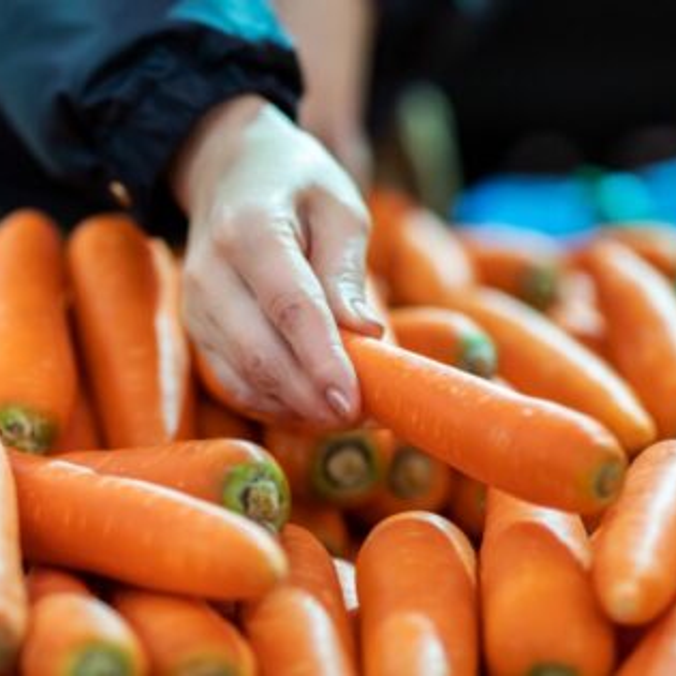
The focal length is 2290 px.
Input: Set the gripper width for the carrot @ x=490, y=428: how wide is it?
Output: 1.6 in
